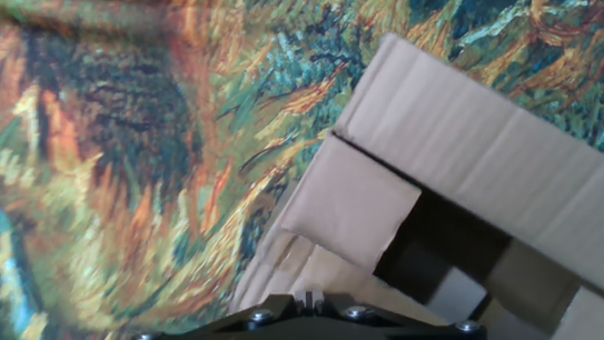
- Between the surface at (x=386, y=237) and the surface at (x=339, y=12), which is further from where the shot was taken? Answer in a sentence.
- The surface at (x=339, y=12) is further.
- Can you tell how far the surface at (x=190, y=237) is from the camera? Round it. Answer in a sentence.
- It's roughly 42 cm from the lens.
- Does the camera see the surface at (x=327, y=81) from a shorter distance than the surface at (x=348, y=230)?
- No
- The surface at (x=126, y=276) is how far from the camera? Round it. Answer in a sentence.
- It's 43 cm away.
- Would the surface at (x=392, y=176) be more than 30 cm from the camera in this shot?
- No
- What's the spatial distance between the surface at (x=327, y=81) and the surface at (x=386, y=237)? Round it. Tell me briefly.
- Roughly 17 cm in a straight line.
